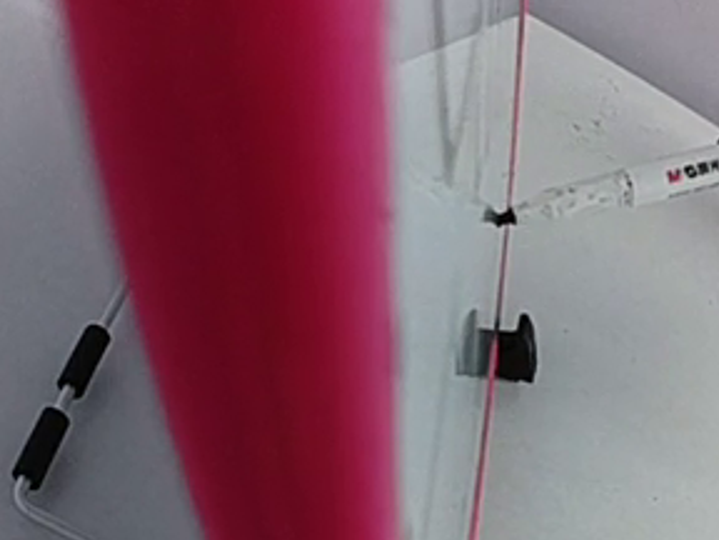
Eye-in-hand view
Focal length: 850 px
**Question:** What's the as-the-crow-flies distance from the surface at (x=622, y=276) to the surface at (x=597, y=281), in centimetres? Tell me briefly.
**Answer:** 2.0cm or so.

**Question:** Determine whether the surface at (x=71, y=513) or the surface at (x=622, y=276) is closer to the camera. Tell me briefly.
**Answer:** The surface at (x=71, y=513) is in front.

**Question:** What's the depth of the surface at (x=562, y=318) in this frame, in centimetres? Tell me briefly.
**Answer:** Approximately 40.8cm.

**Question:** Can you tell me which is farther away, the surface at (x=136, y=453) or the surface at (x=53, y=136)? Tell me briefly.
**Answer:** That would be the surface at (x=53, y=136).

